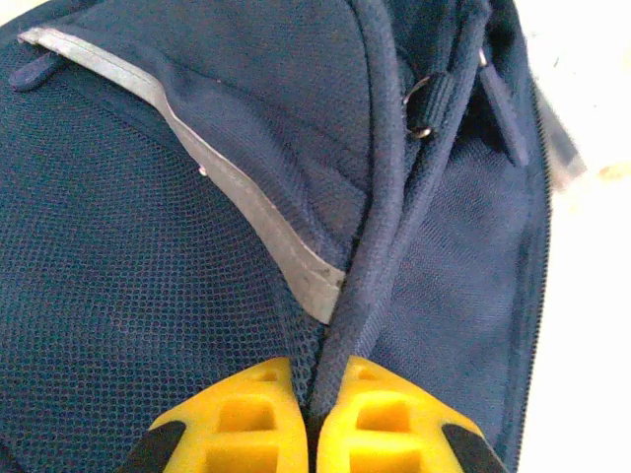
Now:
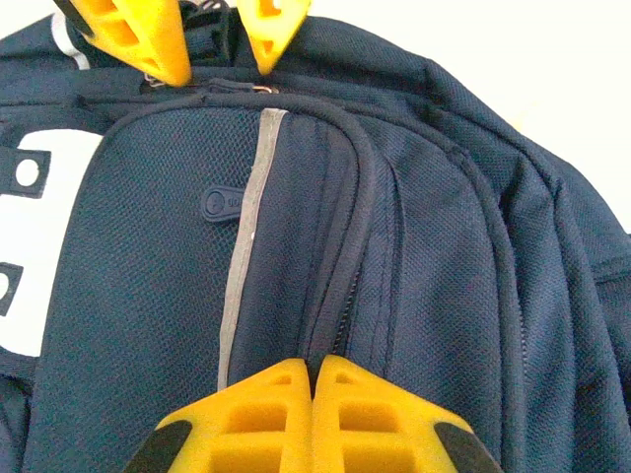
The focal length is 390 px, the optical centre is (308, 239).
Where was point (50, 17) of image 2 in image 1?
out of view
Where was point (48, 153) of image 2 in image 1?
out of view
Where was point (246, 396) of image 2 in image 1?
on the gripper
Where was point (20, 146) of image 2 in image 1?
out of view
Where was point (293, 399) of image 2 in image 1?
on the gripper
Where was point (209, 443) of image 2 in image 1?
on the gripper
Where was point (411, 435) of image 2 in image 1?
on the gripper
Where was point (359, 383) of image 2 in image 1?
on the gripper
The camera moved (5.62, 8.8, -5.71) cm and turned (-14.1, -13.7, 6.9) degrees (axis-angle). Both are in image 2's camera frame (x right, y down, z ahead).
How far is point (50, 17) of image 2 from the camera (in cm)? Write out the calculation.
In image 1: out of view, so can't triangulate
Depth by eye ≈ 21.3 cm
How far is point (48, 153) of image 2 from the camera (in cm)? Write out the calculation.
In image 1: out of view, so can't triangulate
Depth by eye ≈ 19.4 cm
